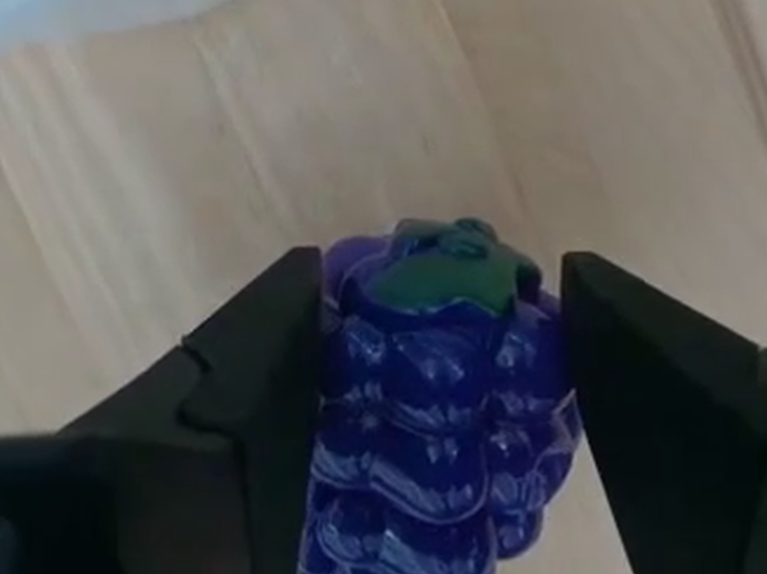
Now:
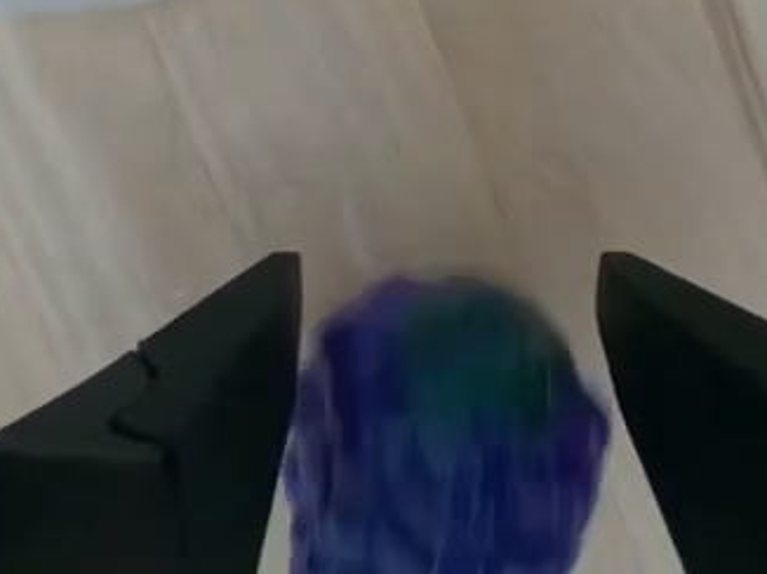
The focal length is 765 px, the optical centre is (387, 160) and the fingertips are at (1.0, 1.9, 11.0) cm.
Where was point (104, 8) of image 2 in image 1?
[156, 23]
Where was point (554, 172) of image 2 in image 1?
[569, 160]
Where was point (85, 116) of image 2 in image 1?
[139, 122]
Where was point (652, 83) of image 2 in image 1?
[662, 77]
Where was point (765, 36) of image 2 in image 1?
out of view
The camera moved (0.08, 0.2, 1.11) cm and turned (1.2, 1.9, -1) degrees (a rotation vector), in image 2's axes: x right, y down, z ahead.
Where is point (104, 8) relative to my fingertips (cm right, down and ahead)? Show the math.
In image 1: (156, 23)
Lens distortion: small
Without the rotation = (156, 23) rotated by (-1.2, -1.9, 1) degrees = (131, 34)
Parallax in x = 131 - 104 = 27 px
Pixels from centre = 131 - 387 = -256 px
Depth = (focal length * move right - pixels from centre * move ahead) / parallax = (765 * 0.08 - (-256) * 1.11) / 27 = (61.2 - (-284.16)) / 27 = 345.36 / 27 = 12.8 cm
Right of the camera = (x - centre x) * depth / focal length = (104 - 387) * 12.8 / 765 = -4.7 cm
Down from the camera = (y - centre y) * depth / focal length = (8 - 160) * 12.8 / 765 = -2.5 cm
From the fingertips = (right, down, depth) - fingertips = (-4.7, -2.5, 12.8) - (1.0, 1.9, 11.0) = (-5.7, -4.4, 1.8) cm
Between the fingers? no
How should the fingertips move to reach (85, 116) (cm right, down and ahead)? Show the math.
In image 1: (139, 122)
Lens distortion: small
Without the rotation = (139, 122) rotated by (-1.2, -1.9, 1) degrees = (111, 133)
Parallax in x = 111 - 85 = 26 px
Pixels from centre = 111 - 387 = -276 px
Depth = (focal length * move right - pixels from centre * move ahead) / parallax = (765 * 0.08 - (-276) * 1.11) / 26 = (61.2 - (-306.36)) / 26 = 367.56 / 26 = 14.1 cm
Right of the camera = (x - centre x) * depth / focal length = (85 - 387) * 14.1 / 765 = -5.6 cm
Down from the camera = (y - centre y) * depth / focal length = (116 - 160) * 14.1 / 765 = -0.8 cm
From the fingertips = (right, down, depth) - fingertips = (-5.6, -0.8, 14.1) - (1.0, 1.9, 11.0) = (-6.6, -2.7, 3.1) cm
Between the fingers? no
